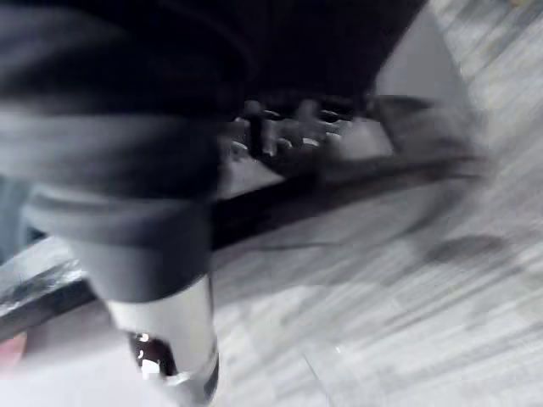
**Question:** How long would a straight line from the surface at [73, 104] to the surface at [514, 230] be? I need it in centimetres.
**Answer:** 58.0 centimetres.

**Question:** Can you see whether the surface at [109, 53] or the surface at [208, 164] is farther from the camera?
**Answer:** The surface at [109, 53].

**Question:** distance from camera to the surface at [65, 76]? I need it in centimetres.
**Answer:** 9.5 centimetres.

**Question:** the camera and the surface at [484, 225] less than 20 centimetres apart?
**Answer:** No.

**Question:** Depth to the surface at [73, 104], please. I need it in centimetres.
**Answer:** 10.0 centimetres.

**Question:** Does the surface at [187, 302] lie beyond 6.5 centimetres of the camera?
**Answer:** Yes.

